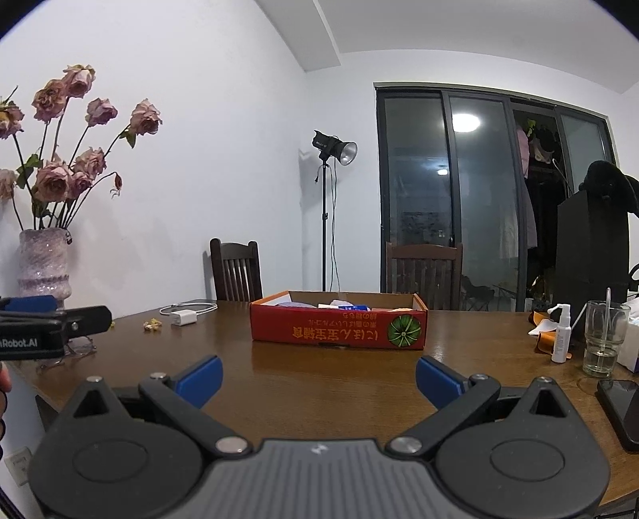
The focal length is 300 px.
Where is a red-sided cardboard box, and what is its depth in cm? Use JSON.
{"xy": [376, 328], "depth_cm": 49.0}
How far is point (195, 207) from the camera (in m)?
1.029
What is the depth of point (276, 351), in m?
0.490
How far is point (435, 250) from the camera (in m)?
1.375
